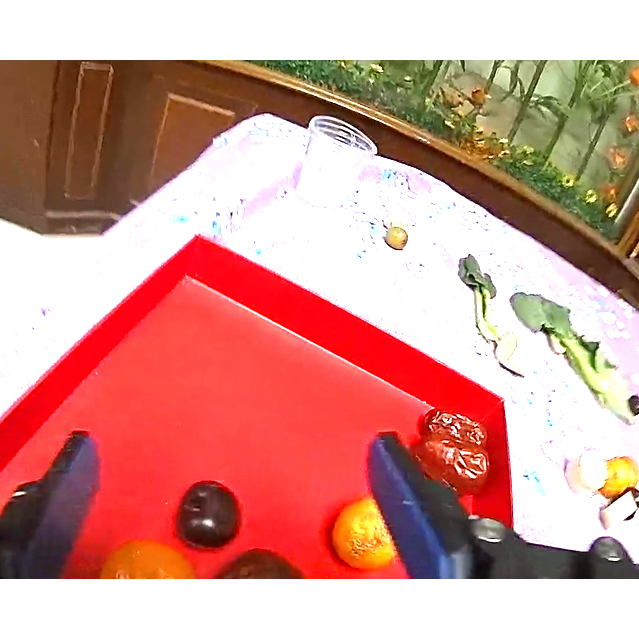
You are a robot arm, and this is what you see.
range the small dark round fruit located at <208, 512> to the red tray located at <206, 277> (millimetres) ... 167
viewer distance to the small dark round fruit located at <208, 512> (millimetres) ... 159
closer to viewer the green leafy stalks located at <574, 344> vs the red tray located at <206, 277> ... red tray
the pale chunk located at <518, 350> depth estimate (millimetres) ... 372
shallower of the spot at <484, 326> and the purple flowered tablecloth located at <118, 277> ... purple flowered tablecloth located at <118, 277>
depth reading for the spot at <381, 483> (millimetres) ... 107
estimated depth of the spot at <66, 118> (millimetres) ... 1151
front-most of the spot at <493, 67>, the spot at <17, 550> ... spot at <17, 550>
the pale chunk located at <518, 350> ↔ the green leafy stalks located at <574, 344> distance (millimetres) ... 165
